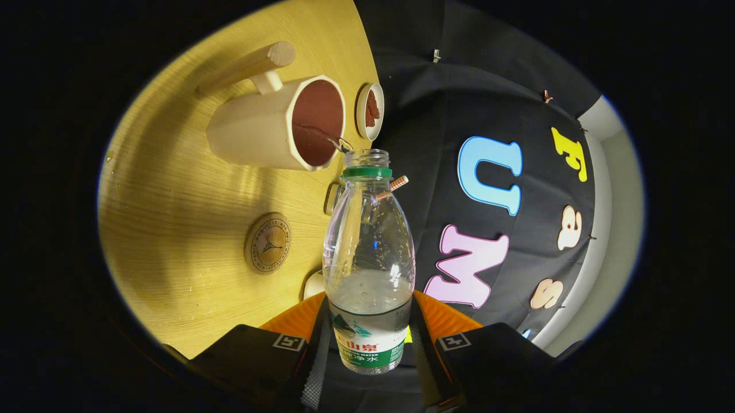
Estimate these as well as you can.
Q1. Is pixel (231, 167) less than 12 centimetres away from where the picture was taken? Answer yes or no.
A1. No

Q2. I'd like to know how much farther pixel (429, 288) is than the round coaster at (267, 242) from where the camera is. (in centimeters) Leave out the unit.
A2. 39.6

Q3. Could you estimate how far pixel (511, 257) is from the camera? (in centimeters) Leave out the unit.
A3. 57.3

